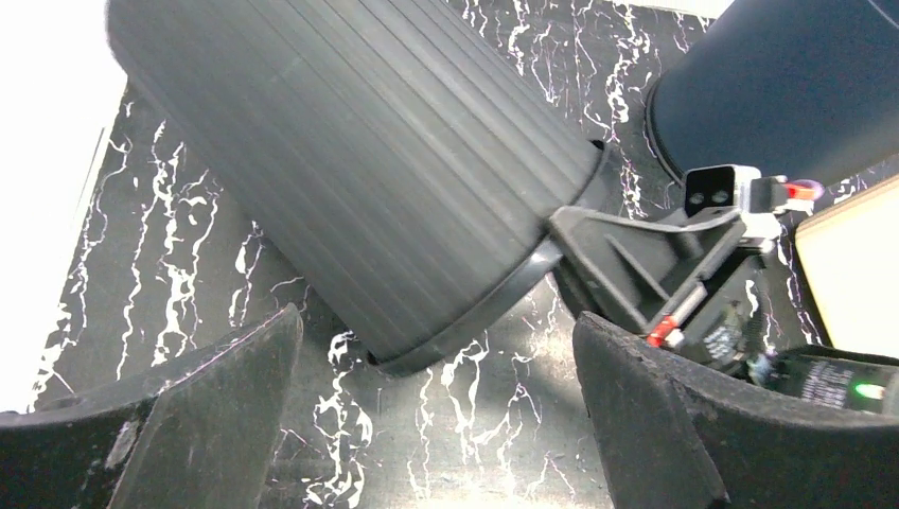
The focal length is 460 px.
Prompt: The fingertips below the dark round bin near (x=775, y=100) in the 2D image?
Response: yes

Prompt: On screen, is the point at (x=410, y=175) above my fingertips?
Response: yes

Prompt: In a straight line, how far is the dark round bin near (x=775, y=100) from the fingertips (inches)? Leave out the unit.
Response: 17.6

